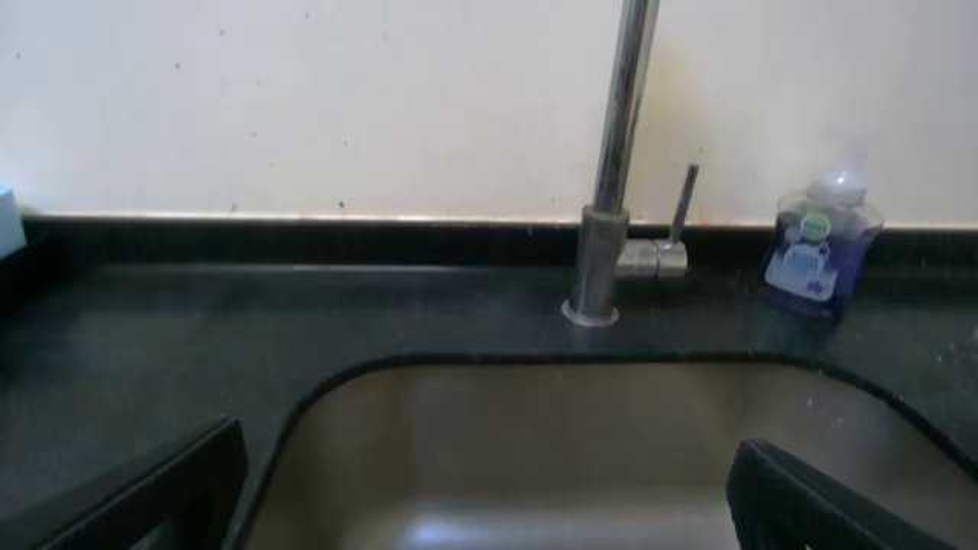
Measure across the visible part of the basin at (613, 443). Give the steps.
True span ≈ 37.4 cm
Edge pixels: (277, 456), (948, 456)
Apparent span = 948 − 277 = 671 px
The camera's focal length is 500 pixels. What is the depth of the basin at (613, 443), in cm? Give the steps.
Distance from the camera = focal length × true span ÷ apparent span = 500 × 37.4 ÷ 671 = 27.9 cm
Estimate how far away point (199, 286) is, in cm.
41.8
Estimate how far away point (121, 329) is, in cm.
36.9
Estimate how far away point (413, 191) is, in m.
0.470
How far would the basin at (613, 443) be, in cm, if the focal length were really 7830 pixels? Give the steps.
Distance from the camera = focal length × true span ÷ apparent span = 7830 × 37.4 ÷ 671 = 436.4 cm
